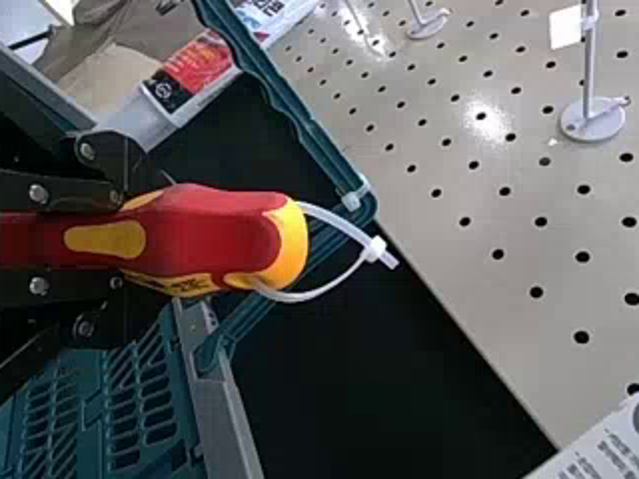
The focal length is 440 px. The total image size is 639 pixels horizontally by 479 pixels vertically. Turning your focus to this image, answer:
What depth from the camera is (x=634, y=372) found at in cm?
16.8

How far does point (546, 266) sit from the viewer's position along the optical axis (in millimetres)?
206

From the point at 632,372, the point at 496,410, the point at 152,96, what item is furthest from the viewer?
the point at 152,96

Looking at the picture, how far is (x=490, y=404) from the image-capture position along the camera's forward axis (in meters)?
0.195

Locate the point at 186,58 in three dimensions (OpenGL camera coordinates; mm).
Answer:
(-87, 119, -294)

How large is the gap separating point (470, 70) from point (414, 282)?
162mm

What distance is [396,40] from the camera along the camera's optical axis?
356 millimetres

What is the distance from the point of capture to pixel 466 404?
0.660 feet

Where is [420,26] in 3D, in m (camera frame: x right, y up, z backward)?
(0.084, 0.176, -0.350)

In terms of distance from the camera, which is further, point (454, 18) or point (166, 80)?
point (454, 18)

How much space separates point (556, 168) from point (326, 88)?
8.24 inches

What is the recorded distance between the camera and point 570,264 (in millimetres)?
201

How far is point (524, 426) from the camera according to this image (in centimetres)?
18.3

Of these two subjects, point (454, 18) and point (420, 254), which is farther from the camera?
point (454, 18)

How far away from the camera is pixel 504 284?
0.697 ft

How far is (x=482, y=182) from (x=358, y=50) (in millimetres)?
193

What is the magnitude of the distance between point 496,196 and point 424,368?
10.4 centimetres

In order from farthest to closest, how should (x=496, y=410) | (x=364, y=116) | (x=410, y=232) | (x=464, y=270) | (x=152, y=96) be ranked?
(x=364, y=116)
(x=152, y=96)
(x=410, y=232)
(x=464, y=270)
(x=496, y=410)

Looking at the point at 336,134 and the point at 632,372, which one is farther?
the point at 336,134

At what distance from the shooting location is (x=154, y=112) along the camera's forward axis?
285 millimetres

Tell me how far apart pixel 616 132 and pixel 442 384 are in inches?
6.49

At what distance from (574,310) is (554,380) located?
0.111 ft

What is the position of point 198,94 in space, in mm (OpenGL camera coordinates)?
(-76, 92, -283)
